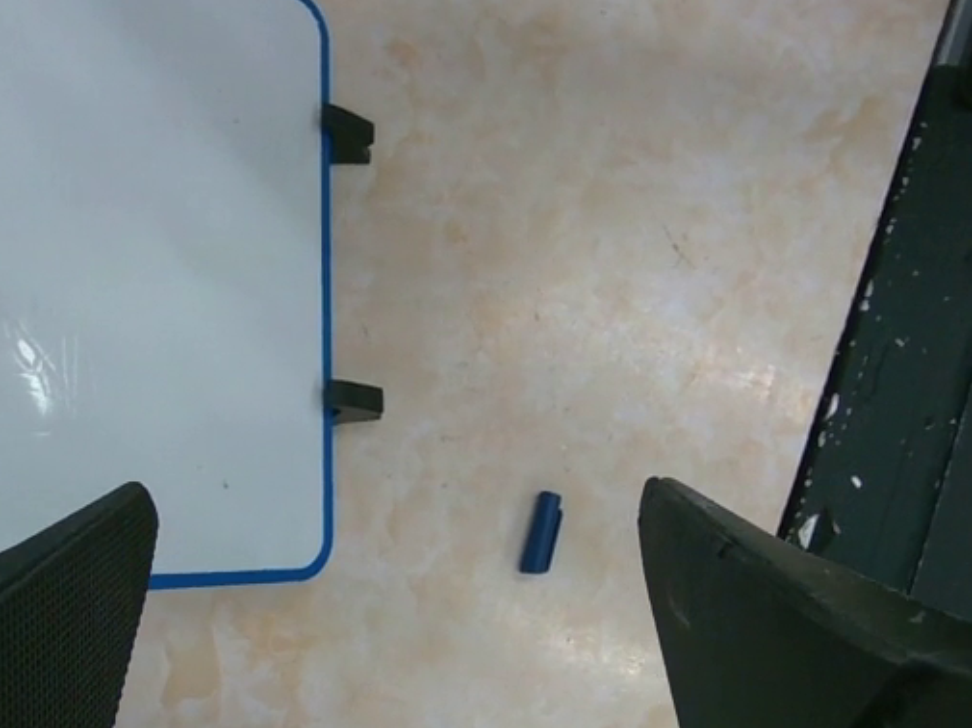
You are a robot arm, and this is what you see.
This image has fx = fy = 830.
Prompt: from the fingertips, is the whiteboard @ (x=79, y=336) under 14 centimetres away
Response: no

